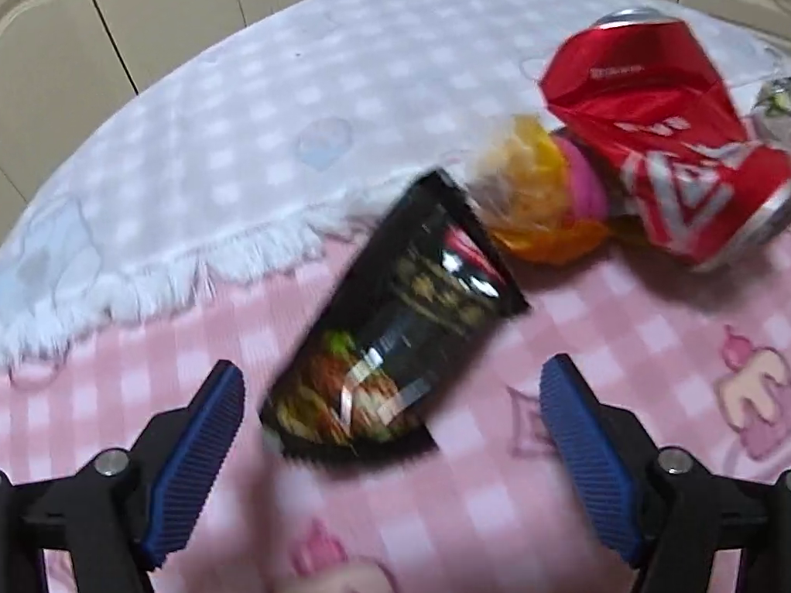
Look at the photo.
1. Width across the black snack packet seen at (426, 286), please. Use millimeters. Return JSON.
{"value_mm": 39}
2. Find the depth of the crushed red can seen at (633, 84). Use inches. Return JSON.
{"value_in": 5.8}
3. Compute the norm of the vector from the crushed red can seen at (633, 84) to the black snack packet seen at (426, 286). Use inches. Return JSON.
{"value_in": 4.1}
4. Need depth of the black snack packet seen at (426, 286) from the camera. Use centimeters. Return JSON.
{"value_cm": 13.5}
